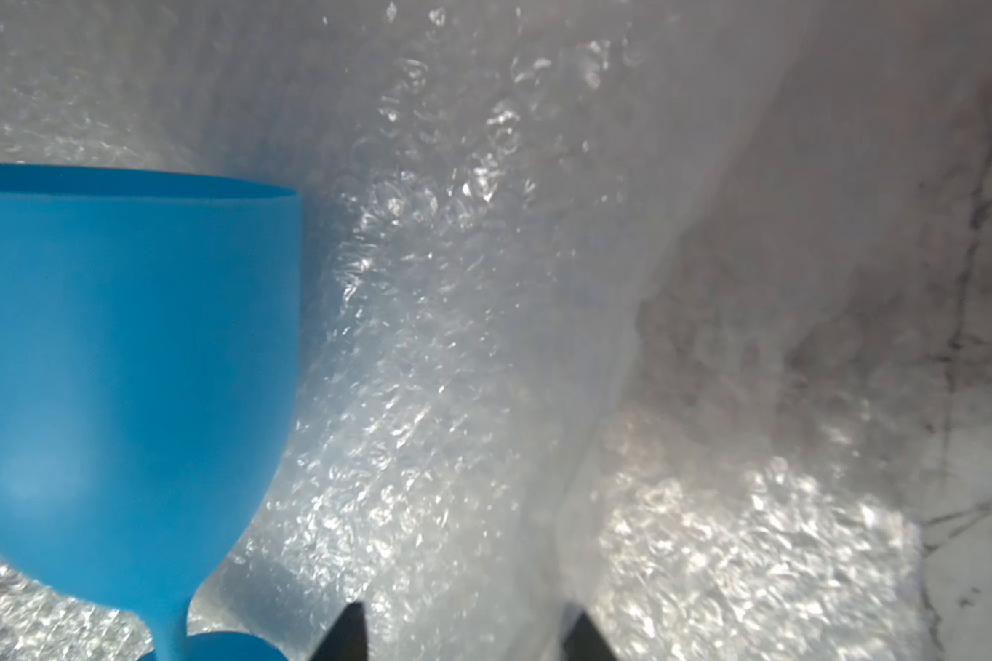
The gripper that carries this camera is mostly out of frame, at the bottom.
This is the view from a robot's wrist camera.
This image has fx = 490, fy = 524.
For a straight-on approach to the bubble wrap sheet at <504, 102>, shift the end effector 1 cm right and 9 cm up.
Projected onto the approach axis, the distance from the fingertips to the bubble wrap sheet at <504, 102> comes to 7 cm.
